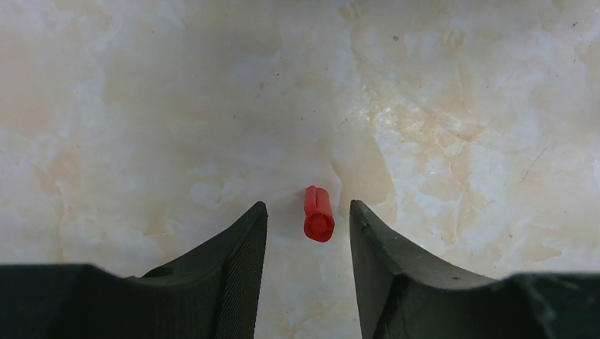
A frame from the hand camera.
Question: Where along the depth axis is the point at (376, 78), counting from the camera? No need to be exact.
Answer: Somewhere near 16 centimetres.

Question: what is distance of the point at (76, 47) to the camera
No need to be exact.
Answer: That's 16 centimetres.

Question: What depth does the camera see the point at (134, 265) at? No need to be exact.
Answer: Around 18 centimetres.

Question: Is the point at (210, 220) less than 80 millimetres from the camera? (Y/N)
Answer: N

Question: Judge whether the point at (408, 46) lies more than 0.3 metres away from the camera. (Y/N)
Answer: N

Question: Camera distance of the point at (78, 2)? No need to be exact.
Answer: I'd estimate 16 centimetres.

